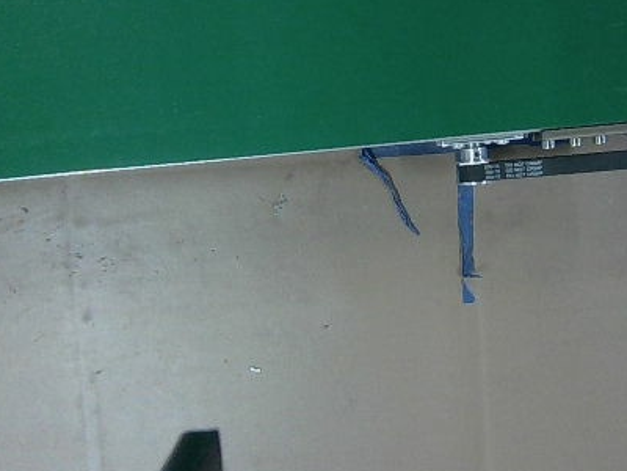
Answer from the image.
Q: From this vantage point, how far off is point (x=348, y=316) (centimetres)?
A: approx. 47.2 centimetres
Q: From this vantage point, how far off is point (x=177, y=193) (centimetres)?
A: approx. 47.2 centimetres
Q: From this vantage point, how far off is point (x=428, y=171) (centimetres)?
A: approx. 45.8 centimetres
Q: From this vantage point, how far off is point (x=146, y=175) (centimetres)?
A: approx. 47.2 centimetres
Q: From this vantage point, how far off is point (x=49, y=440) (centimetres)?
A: approx. 49.7 centimetres
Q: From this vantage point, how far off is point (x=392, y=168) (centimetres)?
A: approx. 45.9 centimetres
